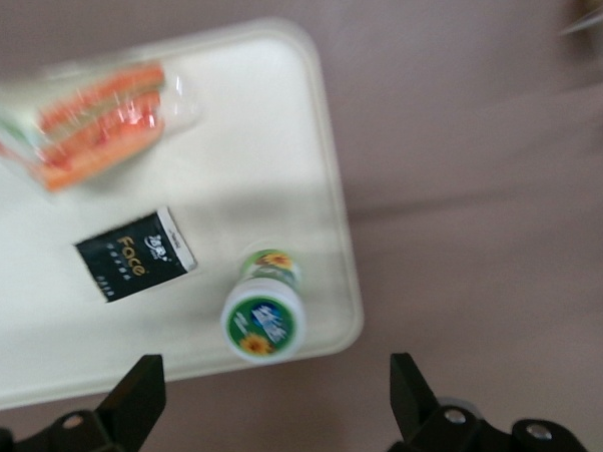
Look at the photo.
Is it point [120, 335] or point [448, 87] that's closer to the camera?
point [448, 87]
please estimate depth for point [77, 64]
roughly 28.6 centimeters
From where this photo was taken, how far away is point [395, 233]?
roughly 32.0 centimeters
What distance separates point [246, 220] from the camera?
roughly 31.6 centimeters
What's the z-distance of point [129, 389] from the camera?
roughly 11.4 centimeters
So how far away from us is point [192, 6] in this picture?
roughly 27.5 centimeters
Say how far point [129, 389] is from point [448, 87].
roughly 28.3 centimeters
